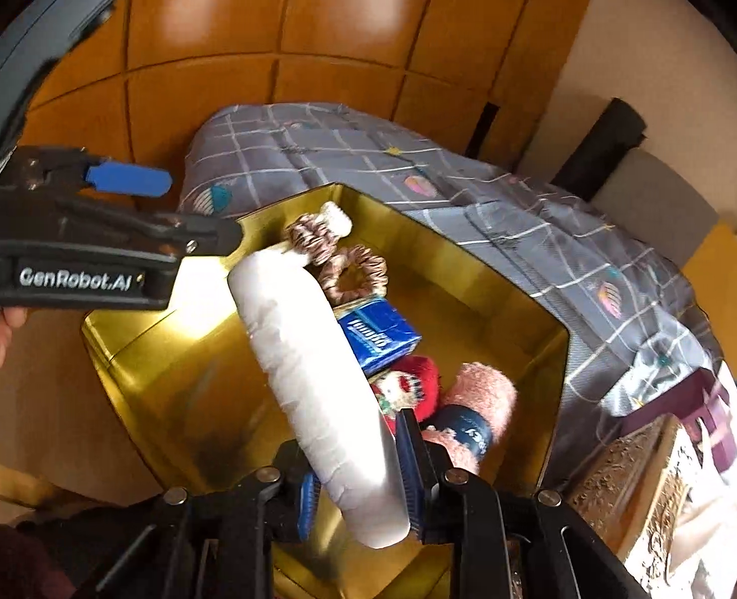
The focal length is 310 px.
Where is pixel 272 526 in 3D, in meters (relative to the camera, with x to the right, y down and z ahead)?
(-0.024, 0.055, 0.058)

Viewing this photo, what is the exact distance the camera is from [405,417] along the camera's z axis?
4.09 inches

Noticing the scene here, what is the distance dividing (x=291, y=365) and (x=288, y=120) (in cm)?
72.3

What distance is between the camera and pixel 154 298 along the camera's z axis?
75 mm

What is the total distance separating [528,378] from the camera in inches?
10.03

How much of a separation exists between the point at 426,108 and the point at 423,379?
3.360 ft

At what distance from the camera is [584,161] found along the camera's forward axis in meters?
0.847

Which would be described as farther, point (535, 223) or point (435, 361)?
point (535, 223)

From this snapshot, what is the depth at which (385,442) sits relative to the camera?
0.090m

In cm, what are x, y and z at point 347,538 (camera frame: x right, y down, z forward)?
(-1.2, 13.9, 14.2)

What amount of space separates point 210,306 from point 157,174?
121 millimetres

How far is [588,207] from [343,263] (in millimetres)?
884

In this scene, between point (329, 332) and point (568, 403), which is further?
point (568, 403)

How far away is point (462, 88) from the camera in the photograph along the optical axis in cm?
88.6

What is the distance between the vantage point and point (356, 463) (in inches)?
3.16

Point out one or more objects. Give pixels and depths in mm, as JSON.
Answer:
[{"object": "white fabric roll", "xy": [302, 346], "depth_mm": 88}, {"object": "tissue pack", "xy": [380, 336], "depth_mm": 215}]

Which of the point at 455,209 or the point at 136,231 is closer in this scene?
the point at 136,231

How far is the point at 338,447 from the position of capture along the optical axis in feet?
0.265
